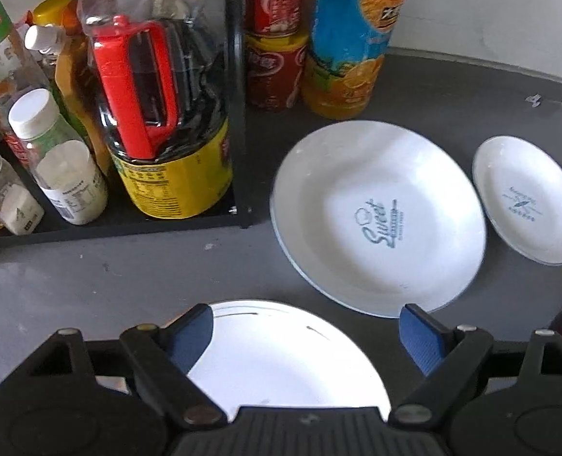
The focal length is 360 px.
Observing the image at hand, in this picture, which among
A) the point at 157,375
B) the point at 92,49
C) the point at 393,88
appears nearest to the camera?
the point at 157,375

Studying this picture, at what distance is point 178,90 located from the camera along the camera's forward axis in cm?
21.3

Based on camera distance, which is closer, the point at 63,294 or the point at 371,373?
the point at 371,373

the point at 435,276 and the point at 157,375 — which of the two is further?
the point at 435,276

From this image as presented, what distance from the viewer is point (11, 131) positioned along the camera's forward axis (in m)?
0.236

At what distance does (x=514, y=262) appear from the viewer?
325mm

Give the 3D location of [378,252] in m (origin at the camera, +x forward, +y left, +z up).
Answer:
(0.318, -0.088, -0.022)

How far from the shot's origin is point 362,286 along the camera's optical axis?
0.297m

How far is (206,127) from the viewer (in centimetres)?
23.5

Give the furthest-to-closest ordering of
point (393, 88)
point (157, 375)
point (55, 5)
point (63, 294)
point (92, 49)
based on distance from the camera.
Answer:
1. point (393, 88)
2. point (63, 294)
3. point (55, 5)
4. point (92, 49)
5. point (157, 375)

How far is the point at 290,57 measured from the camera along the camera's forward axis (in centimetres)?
32.7

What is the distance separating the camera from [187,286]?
295mm

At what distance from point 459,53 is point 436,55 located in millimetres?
44

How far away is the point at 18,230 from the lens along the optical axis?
0.278 m

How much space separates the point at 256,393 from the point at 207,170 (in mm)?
171

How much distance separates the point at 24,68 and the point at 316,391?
338mm

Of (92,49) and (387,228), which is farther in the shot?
(387,228)

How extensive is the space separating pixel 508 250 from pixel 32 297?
482 mm

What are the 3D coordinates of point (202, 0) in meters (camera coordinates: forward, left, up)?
(0.185, 0.050, 0.138)

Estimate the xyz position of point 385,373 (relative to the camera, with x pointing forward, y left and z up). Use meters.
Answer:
(0.269, -0.084, -0.120)

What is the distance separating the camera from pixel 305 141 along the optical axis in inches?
12.98

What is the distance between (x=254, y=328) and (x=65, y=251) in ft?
0.644

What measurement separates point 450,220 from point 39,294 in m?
0.402
